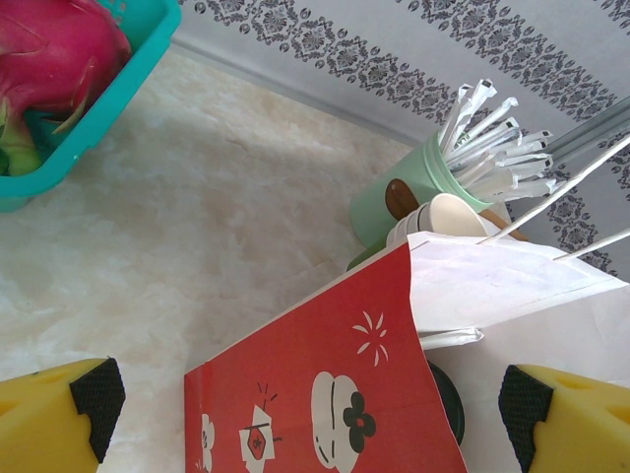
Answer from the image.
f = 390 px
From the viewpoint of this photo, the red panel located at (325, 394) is 17 cm away.
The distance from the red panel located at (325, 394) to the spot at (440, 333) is 19 cm.
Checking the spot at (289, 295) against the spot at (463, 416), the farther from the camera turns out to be the spot at (289, 295).
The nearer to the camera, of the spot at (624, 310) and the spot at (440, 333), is the spot at (624, 310).
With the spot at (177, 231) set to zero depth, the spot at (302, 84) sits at 21 cm.
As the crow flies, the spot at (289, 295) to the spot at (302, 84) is 35 cm.
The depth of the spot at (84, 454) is 8 cm.
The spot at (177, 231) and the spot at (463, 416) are 30 cm apart.
